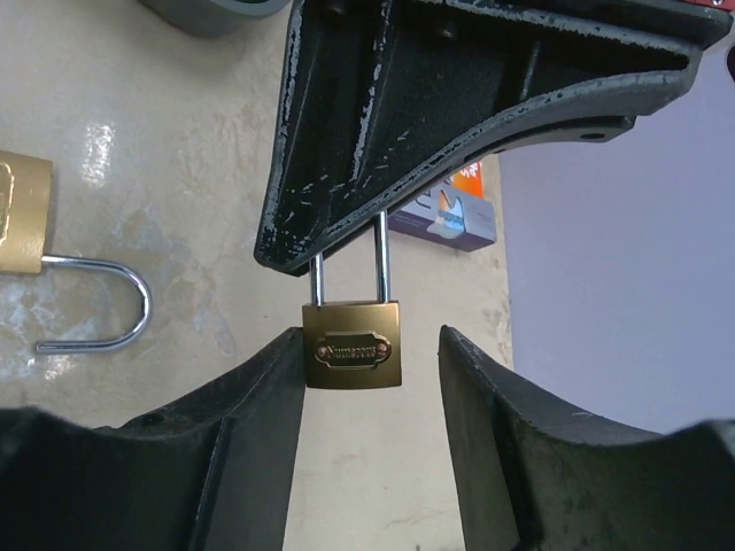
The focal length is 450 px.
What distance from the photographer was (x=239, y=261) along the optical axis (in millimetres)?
339

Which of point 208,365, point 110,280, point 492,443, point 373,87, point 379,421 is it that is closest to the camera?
point 492,443

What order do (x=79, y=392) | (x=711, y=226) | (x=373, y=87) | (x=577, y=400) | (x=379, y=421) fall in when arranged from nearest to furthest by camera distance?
(x=373, y=87), (x=79, y=392), (x=379, y=421), (x=711, y=226), (x=577, y=400)

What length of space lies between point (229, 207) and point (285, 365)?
10.08 inches

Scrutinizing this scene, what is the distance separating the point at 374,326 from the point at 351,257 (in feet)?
0.92

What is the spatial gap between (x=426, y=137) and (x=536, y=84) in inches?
1.19

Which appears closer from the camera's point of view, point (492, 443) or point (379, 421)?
point (492, 443)

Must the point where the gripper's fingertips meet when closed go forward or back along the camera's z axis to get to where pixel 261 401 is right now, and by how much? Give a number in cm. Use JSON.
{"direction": "back", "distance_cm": 5.9}

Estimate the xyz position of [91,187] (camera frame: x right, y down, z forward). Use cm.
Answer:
(-17.9, -5.9, 28.0)

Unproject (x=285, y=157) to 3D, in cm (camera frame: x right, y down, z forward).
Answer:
(-2.6, -3.5, 12.8)

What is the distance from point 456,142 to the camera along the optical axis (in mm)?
117

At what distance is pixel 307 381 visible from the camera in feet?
0.46

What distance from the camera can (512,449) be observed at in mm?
68

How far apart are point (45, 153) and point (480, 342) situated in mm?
434

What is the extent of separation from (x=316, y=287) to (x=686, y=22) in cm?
11.4

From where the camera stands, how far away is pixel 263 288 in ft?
1.14

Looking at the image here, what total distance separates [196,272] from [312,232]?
8.39 inches

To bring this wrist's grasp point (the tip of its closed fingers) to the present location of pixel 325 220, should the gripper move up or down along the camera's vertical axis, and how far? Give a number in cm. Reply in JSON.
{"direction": "up", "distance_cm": 3.6}

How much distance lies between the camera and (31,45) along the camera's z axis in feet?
0.89

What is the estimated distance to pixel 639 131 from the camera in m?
0.50

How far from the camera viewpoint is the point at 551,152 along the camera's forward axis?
57.0 centimetres

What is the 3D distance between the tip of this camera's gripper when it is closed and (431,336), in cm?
32.6

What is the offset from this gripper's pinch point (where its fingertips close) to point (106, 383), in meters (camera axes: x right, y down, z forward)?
(-0.160, 0.043, 0.118)

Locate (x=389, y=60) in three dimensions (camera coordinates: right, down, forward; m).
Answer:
(0.004, -0.059, 0.118)

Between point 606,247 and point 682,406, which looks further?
point 606,247

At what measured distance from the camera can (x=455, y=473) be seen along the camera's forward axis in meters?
0.12

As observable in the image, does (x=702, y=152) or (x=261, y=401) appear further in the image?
(x=702, y=152)
